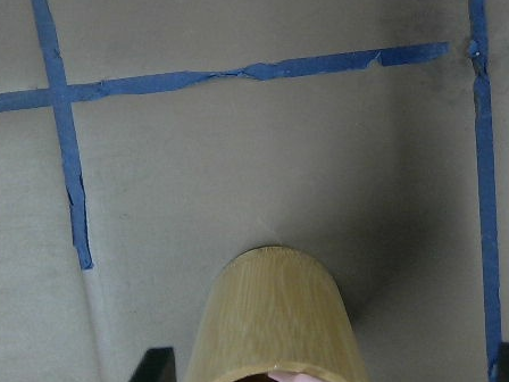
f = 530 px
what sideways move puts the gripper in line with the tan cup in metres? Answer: Roughly 0.020 m left for the tan cup.
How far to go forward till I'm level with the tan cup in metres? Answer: 0.062 m more.
